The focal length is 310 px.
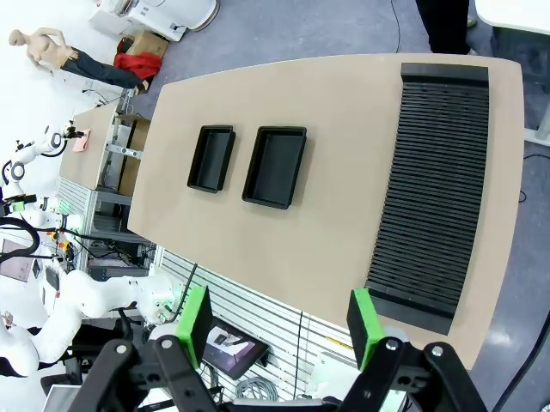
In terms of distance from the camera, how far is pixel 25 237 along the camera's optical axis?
8.328 ft

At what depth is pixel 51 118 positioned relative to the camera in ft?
8.497

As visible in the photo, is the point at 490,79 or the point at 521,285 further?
the point at 521,285

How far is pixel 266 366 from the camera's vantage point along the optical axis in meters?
0.837

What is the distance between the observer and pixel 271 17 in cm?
201.0

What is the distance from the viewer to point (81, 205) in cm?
188.5

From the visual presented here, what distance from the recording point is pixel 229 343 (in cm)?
86.4

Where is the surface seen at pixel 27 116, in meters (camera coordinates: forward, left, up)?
(2.351, 2.590, 1.032)

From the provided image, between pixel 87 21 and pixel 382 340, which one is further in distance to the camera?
pixel 87 21

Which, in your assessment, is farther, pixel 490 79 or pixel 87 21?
pixel 87 21

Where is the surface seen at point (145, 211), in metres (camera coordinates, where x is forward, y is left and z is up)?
(1.055, 0.471, 0.011)

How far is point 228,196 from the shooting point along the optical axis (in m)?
0.816

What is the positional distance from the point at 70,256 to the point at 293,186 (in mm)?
1934

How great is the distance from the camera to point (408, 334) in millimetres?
503

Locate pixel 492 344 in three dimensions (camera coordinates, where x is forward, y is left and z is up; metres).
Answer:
(1.034, -0.970, -0.580)

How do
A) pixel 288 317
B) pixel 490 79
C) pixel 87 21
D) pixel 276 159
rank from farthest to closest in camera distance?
pixel 87 21 > pixel 288 317 > pixel 276 159 > pixel 490 79

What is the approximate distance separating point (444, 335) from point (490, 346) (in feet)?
3.270

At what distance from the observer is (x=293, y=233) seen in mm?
682

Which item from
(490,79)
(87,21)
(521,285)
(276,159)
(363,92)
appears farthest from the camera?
(87,21)

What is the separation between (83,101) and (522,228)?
13.082 feet

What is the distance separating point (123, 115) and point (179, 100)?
5.272 feet

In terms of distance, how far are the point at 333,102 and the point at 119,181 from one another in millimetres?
2129
